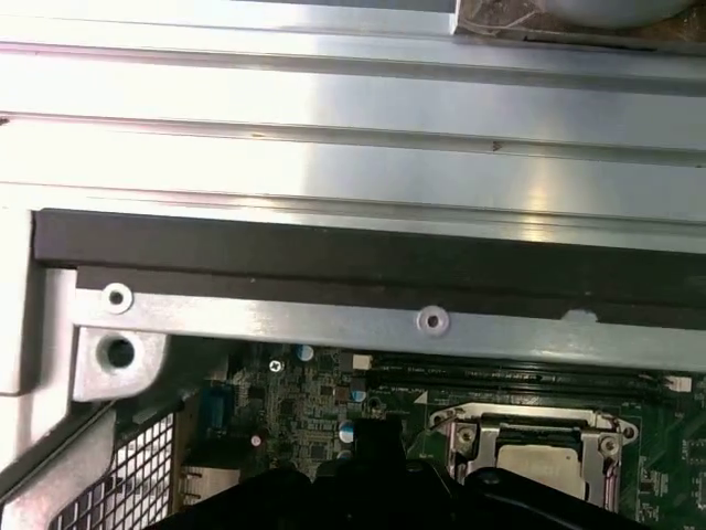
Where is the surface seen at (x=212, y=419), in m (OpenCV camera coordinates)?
(-0.065, 0.071, 0.207)

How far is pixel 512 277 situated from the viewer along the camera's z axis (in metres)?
0.067

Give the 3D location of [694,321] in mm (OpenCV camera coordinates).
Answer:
(54, 8, 68)

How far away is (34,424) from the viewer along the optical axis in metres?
0.071

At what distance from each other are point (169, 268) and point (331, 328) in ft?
0.088

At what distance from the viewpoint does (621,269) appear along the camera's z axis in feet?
0.220

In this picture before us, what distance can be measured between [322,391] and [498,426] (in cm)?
8.6

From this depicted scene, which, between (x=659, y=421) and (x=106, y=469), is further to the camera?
(x=659, y=421)

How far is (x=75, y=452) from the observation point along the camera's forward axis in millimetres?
83

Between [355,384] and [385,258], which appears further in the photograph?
[355,384]

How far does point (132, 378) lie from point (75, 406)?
0.013 metres

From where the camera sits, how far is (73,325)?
70 millimetres

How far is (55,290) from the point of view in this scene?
0.070 meters

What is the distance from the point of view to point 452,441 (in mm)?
211

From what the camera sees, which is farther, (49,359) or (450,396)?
(450,396)

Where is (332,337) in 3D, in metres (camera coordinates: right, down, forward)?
(-0.003, 0.010, 0.068)

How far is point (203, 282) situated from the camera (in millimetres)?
68

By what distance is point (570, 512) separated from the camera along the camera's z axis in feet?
0.298

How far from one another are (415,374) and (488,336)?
0.499 ft

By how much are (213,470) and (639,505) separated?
205 mm
